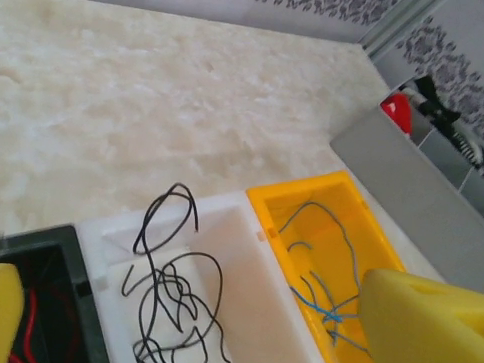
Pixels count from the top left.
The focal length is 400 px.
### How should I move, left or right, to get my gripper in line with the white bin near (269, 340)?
right

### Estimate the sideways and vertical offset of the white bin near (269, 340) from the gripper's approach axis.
50mm to the right and 147mm down.

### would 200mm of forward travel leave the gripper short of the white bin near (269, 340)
No.

